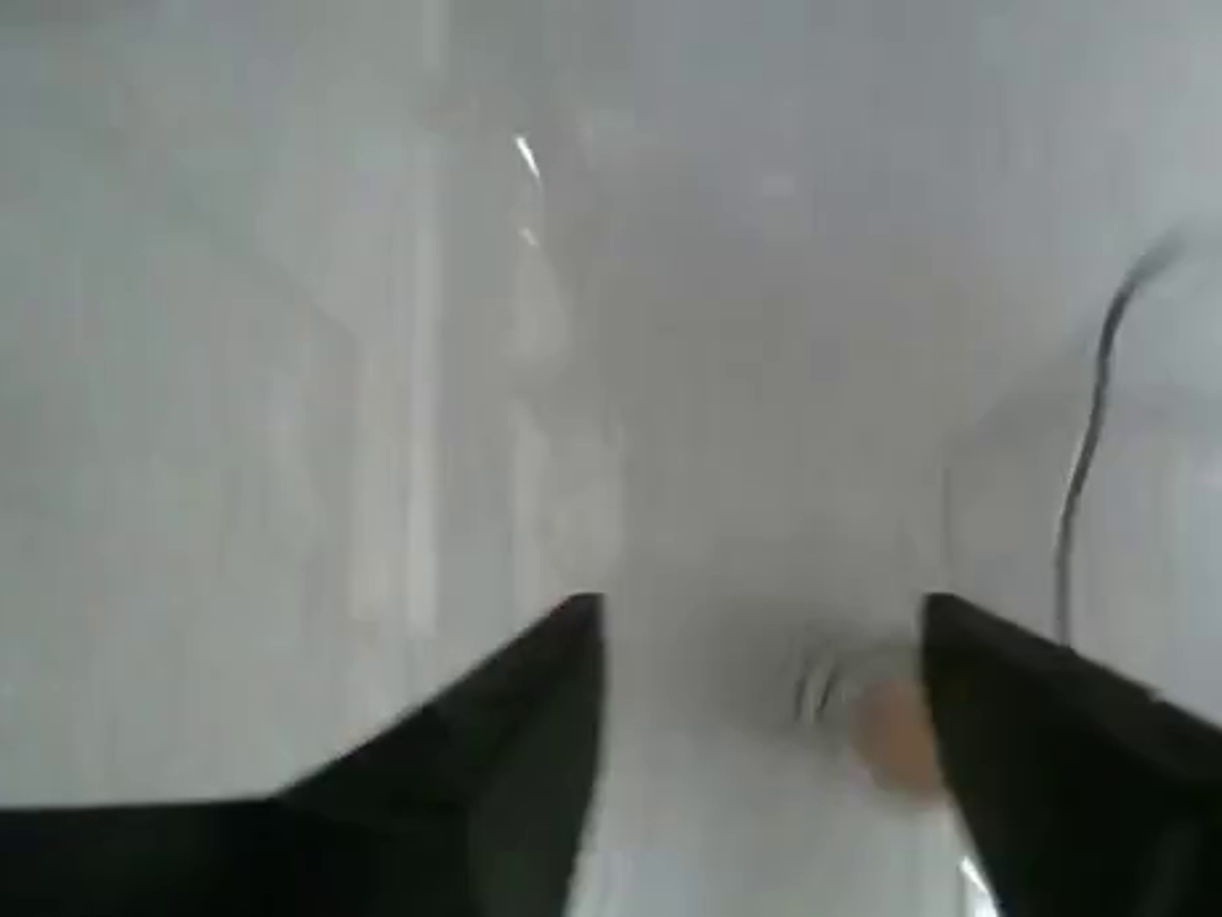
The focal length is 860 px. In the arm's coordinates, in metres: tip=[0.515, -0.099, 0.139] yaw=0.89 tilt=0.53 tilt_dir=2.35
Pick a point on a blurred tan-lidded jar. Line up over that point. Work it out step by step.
Blurred tan-lidded jar: pixel (891, 732)
Spot straight below the gripper: (700, 628)
Offset right in the picture ≈ 0.042 m
Offset up in the picture ≈ -0.023 m
Picture right, in the arm's axes = (cos(yaw), sin(yaw)) = (cos(0.89), sin(0.89)) = (0.629, 0.777)
Picture up, in the arm's axes = (-sin(yaw), cos(yaw)) = (-0.777, 0.629)
Move = offset right * picture right + offset up * picture up = 0.042 * (0.629, 0.777) + (-0.023) * (-0.777, 0.629) = (0.044, 0.018) m
Goal = tip + move = (0.515, -0.099) + (0.044, 0.018) = (0.559, -0.081) m
Length of the move = sqrt(0.044^2 + 0.018^2) = 0.048 m
Lined up to begin with (within 0.02 m)? 0.048 >= 0.02, so no
